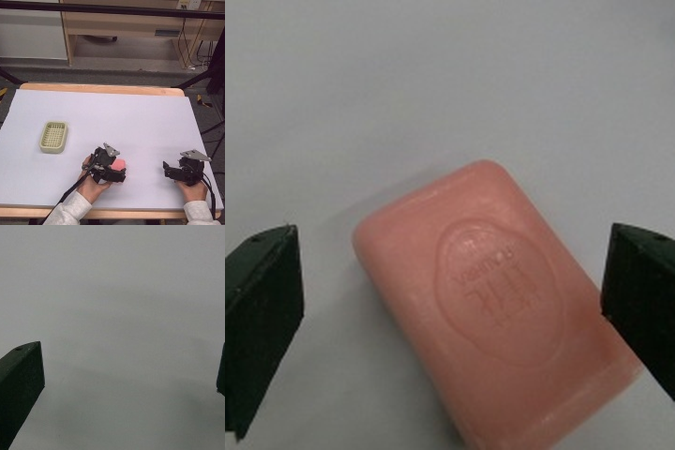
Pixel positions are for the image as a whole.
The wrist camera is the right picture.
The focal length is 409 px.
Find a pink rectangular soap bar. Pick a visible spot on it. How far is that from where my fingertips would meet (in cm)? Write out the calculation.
Where the fingertips would meet: pixel (445, 252), depth: about 11.4 cm
Pink rectangular soap bar: pixel (495, 304), depth: about 11.5 cm
Ahead = object depth - fingertip depth = 11.5 - 11.4 = 0.1 cm
Right of the fingertips: about 1.4 cm
Down from the fingertips: about 1.5 cm
Total distance = sqrt(ahead^2 + right^2 + down^2) = sqrt(0.1^2 + 1.4^2 + 1.5^2) = 2.1 cm
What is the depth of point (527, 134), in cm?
17.0
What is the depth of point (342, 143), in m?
0.162
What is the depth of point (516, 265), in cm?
12.0
